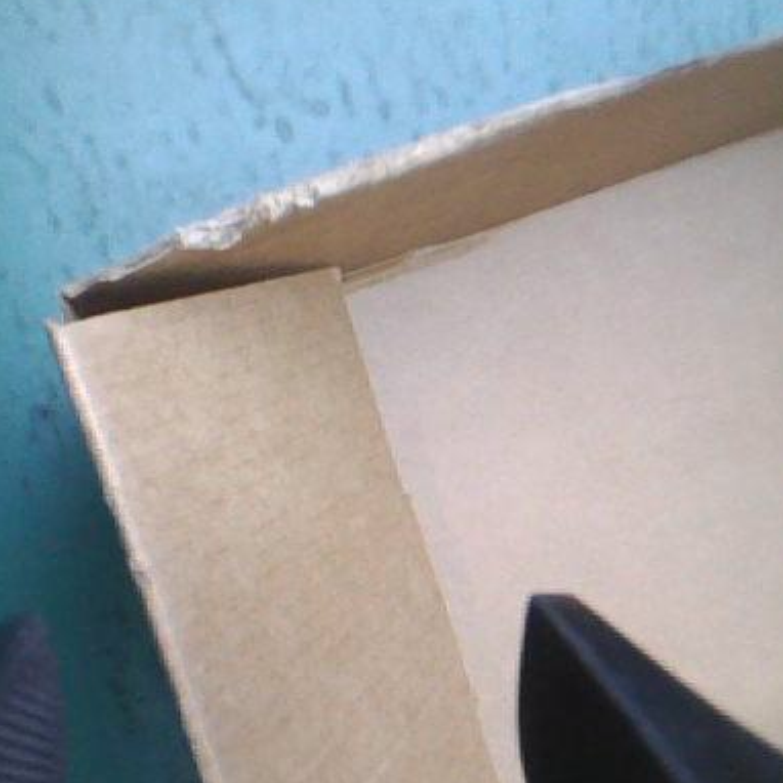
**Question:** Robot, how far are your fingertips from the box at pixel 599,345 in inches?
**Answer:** 7.6 in

